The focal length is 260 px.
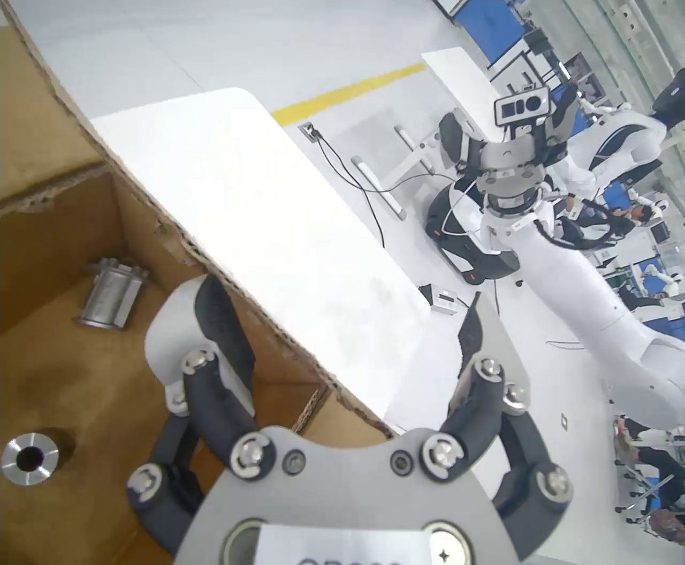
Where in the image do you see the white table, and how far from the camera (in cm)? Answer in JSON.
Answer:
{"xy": [241, 186], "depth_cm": 39.5}

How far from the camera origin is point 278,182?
1.439 feet

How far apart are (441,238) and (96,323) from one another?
169.8 centimetres

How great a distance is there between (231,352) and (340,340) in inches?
13.04

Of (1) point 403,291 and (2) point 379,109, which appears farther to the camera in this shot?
(2) point 379,109

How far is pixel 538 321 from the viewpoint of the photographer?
2328 mm

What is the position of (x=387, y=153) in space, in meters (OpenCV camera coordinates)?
(0.279, -0.910, 1.787)

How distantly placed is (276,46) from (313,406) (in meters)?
2.086

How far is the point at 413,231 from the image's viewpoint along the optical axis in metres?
1.651

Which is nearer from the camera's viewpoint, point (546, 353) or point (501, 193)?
point (501, 193)

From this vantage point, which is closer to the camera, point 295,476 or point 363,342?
point 295,476

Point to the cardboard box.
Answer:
[48,161]

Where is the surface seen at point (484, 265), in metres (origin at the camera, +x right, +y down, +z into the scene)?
(0.870, -0.112, 1.612)

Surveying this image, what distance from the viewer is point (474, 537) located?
0.146 ft

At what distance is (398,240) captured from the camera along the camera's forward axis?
1.550 m

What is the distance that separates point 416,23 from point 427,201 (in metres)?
3.002

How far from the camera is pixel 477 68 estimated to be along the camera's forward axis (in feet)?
4.755

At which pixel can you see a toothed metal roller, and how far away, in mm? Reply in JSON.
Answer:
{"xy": [111, 295], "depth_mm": 228}

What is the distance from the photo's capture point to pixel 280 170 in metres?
0.450

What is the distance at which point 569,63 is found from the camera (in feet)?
13.863

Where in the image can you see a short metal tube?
(29, 460)
